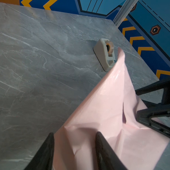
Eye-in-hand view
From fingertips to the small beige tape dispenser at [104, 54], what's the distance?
about 31.4 cm
